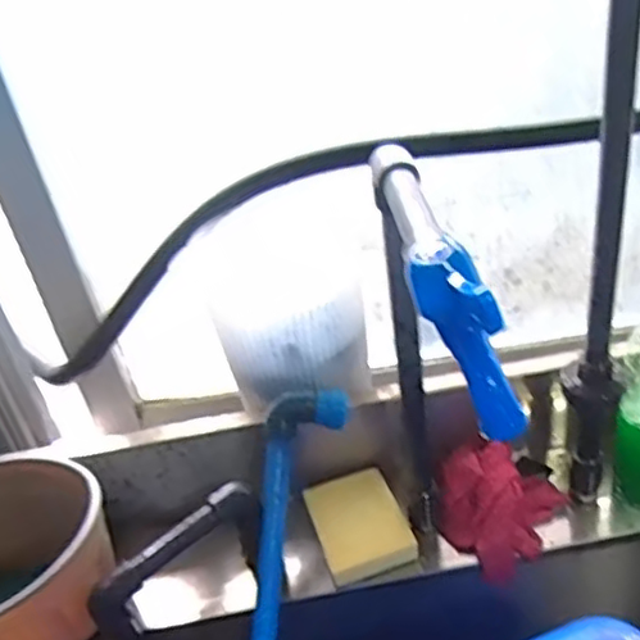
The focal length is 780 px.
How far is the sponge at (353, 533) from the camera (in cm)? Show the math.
Opposite edges: (344, 475), (380, 574)
True span ≈ 9.4 cm
Span in the image = √((380 - 344)² + (574 - 475)²) = 105 px
Depth = focal length · true span / span in the image = 780 · 9.4 / 105 = 69.8 cm
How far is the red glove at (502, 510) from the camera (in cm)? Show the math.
Opposite edges: (443, 462), (542, 551)
True span ≈ 11.8 cm
Span in the image = √((542 - 443)² + (551 - 462)²) = 133 px
Depth = focal length · true span / span in the image = 780 · 11.8 / 133 = 69.2 cm
